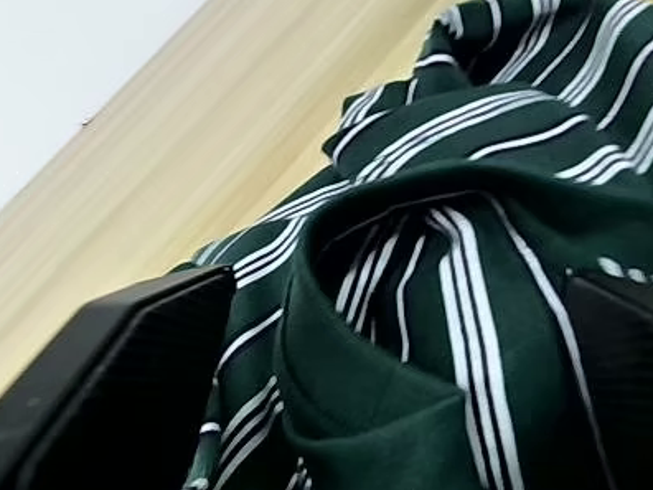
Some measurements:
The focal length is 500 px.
[request] Give the depth of the spot at column 286, row 401 relative to the camera. Use cm.
[reply] about 12.0 cm
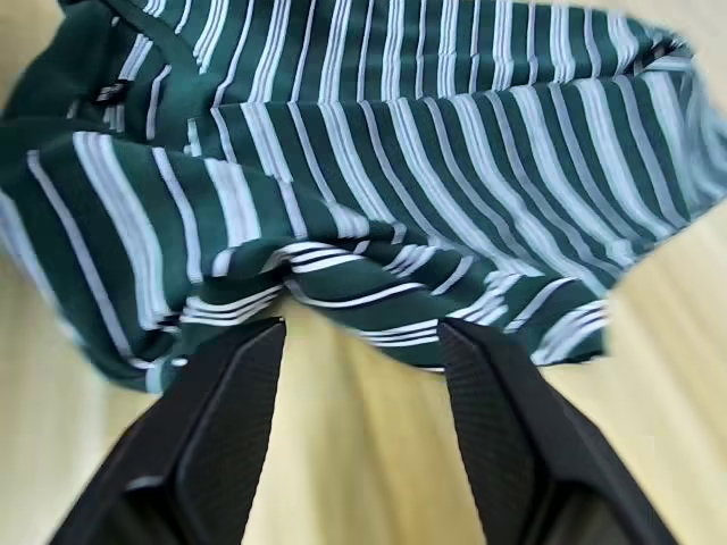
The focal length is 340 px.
[request] Give the depth of the spot at column 44, row 318 relative to the camera. Use cm.
[reply] about 14.0 cm
